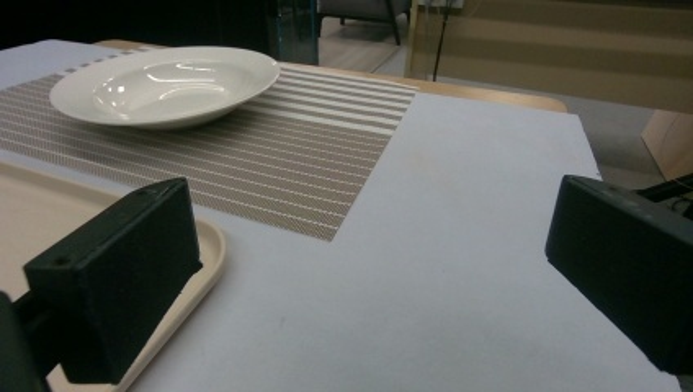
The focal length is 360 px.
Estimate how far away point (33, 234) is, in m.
0.22
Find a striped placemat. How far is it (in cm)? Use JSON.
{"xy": [275, 164], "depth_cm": 29.7}
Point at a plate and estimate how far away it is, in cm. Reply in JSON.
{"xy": [172, 87], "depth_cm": 40.5}
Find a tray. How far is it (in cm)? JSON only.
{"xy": [49, 203], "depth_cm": 24.6}
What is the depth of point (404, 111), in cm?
38.3
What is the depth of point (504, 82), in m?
1.42
